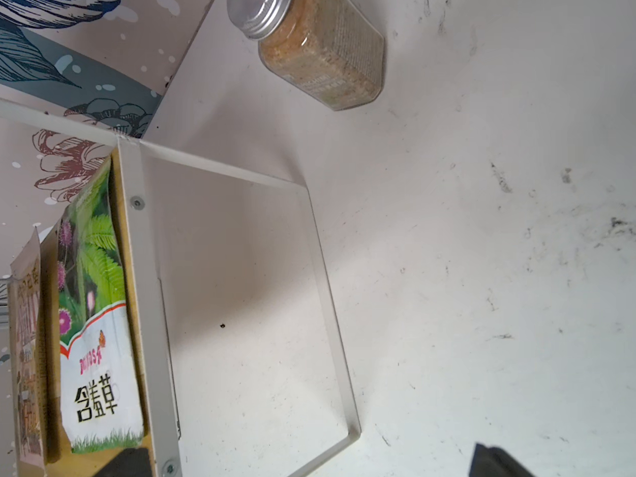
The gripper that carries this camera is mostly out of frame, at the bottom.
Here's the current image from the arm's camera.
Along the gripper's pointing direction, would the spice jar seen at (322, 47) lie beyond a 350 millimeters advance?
Nope.

